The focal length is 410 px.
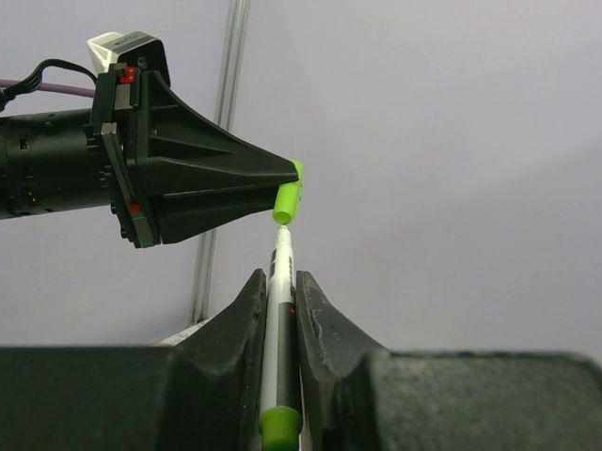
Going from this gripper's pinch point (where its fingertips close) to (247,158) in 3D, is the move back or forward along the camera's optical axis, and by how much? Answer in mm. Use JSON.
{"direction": "forward", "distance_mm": 73}

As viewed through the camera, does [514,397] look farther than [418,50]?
No

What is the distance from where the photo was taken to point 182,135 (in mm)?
230

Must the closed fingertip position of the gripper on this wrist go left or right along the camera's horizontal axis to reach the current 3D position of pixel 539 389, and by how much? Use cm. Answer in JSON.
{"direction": "right", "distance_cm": 2.6}

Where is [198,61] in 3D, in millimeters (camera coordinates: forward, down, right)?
(824, -336, -211)

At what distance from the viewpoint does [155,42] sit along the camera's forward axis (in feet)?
0.914

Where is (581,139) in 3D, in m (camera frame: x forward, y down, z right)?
(0.634, -0.132, 0.428)

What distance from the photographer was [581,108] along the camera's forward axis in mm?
630

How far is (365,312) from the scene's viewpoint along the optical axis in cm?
82.7

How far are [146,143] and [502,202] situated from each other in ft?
2.109

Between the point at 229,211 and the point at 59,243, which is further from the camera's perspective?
the point at 59,243

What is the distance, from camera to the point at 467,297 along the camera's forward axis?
735 mm

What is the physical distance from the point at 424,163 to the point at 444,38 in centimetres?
21.1

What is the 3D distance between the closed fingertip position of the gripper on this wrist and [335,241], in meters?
0.695

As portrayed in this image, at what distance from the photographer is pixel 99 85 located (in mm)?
221

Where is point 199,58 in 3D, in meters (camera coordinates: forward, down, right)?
(0.829, -0.343, -0.209)

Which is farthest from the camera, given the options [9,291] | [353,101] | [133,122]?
[353,101]

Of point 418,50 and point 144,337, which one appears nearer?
point 418,50

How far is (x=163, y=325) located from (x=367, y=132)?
623 millimetres

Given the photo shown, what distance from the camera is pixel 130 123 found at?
210mm

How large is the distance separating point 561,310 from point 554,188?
0.199m

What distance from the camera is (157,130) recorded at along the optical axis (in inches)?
9.03

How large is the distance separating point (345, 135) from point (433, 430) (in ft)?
2.622

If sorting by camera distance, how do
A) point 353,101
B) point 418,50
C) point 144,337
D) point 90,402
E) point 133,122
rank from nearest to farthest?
point 90,402 → point 133,122 → point 418,50 → point 353,101 → point 144,337

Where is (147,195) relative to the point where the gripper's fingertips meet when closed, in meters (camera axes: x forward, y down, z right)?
(0.055, -0.035, -0.072)

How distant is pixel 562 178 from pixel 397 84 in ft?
1.029

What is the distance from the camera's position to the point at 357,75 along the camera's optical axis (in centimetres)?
77.7
